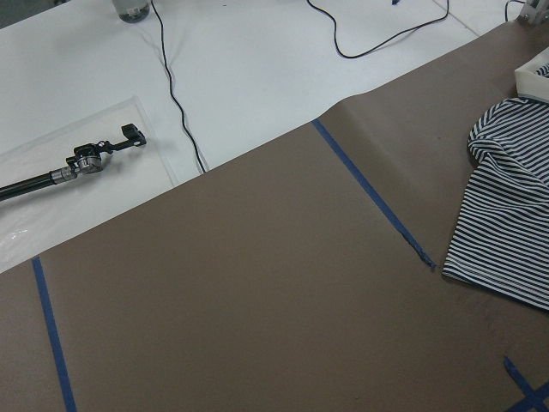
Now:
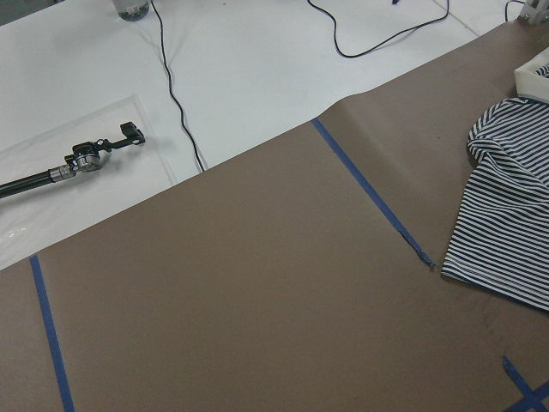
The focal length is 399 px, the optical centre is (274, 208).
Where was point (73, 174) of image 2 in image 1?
[74, 176]
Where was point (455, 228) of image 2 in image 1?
[455, 228]
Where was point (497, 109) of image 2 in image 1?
[497, 109]
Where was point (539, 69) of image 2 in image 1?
[539, 69]
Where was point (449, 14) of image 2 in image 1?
[449, 14]
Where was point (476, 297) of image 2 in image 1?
[477, 297]
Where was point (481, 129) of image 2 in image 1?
[482, 129]
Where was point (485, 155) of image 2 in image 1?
[486, 155]
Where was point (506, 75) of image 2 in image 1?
[506, 76]
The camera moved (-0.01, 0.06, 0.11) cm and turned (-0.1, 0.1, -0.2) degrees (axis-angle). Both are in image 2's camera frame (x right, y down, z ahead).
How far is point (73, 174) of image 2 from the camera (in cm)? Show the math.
In image 1: (74, 176)
Lens distortion: small
Without the rotation = (74, 176) rotated by (0.1, -0.1, 0.2) degrees = (73, 175)
Parallax in y = 175 - 174 = 1 px, too small to triangulate
Depth by eye: about 64.2 cm
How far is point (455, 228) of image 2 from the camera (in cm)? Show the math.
In image 1: (455, 228)
Lens distortion: small
Without the rotation = (455, 228) rotated by (0.1, -0.1, 0.2) degrees = (454, 228)
Parallax in x = 454 - 455 = -1 px, too small to triangulate
Depth by eye: about 45.8 cm
